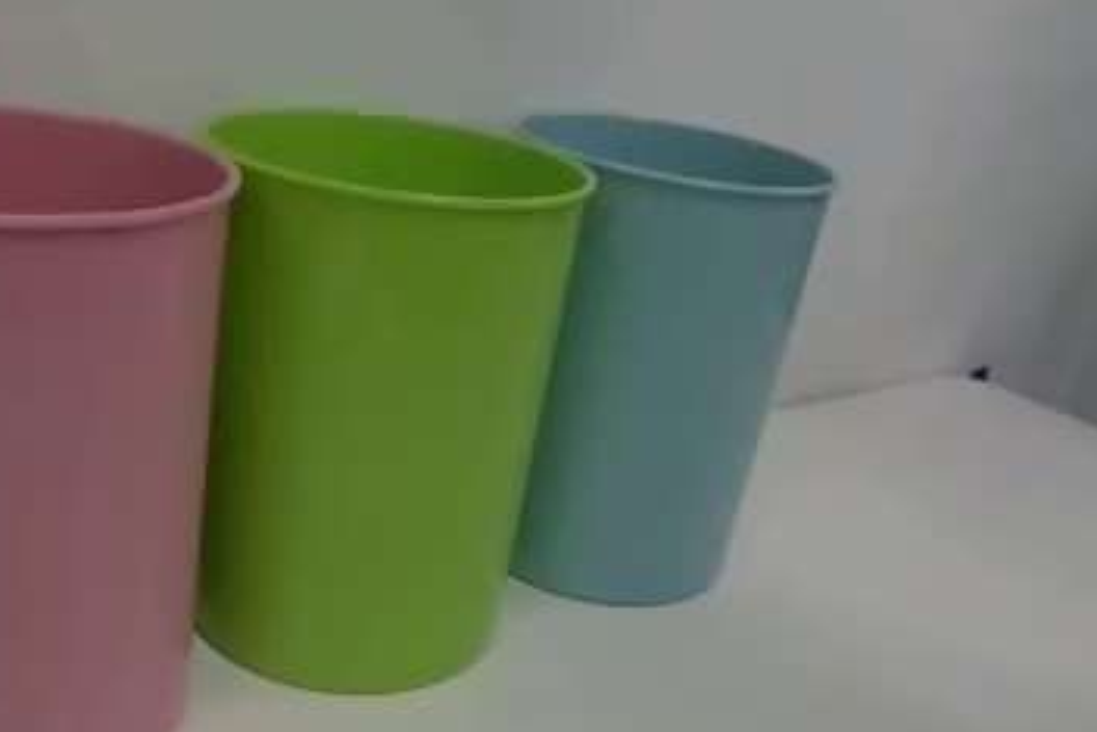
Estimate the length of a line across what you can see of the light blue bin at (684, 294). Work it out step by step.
Physical span ≈ 25.8 cm
Edge pixels: (666, 601), (680, 124)
Span in pixels = √((680 − 666)² + (601 − 124)²) = 477 px
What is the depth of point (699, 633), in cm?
62.0
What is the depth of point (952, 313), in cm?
103.4
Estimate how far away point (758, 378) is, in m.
0.605
